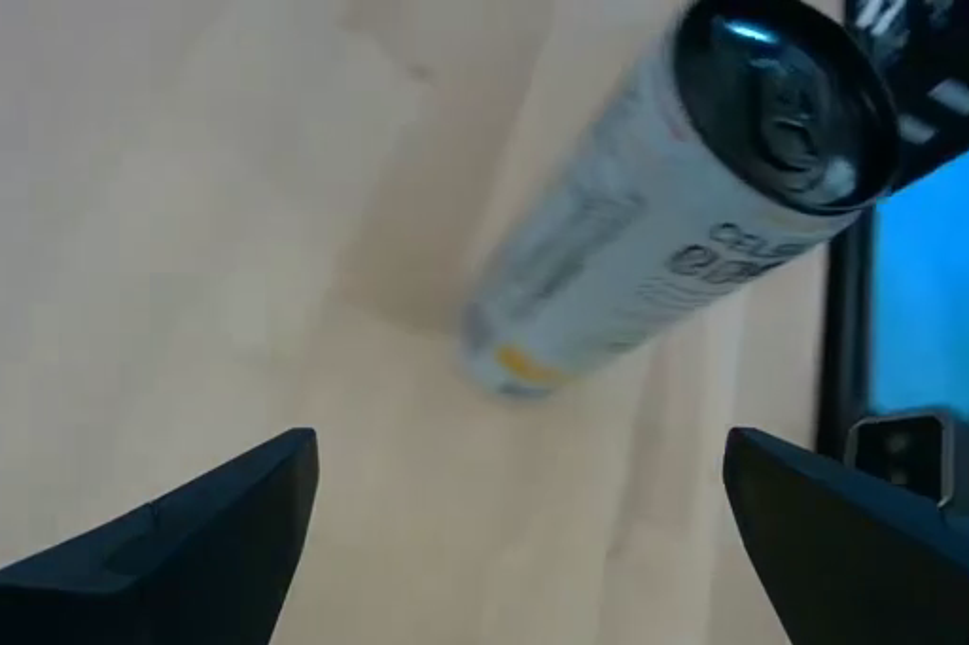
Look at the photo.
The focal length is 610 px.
Robot, how far forward along the gripper's pointing direction is the can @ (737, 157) from your fingertips (millimetres)? Number only. 21
how far left or right do the fingers have to go to be in line with the can
Answer in millimetres. Number only. Positive means left. -41
Vertically, in the tool's frame, how far is it from the tool tip's line to the can (millimetres)? Number only. Positive means down. -50
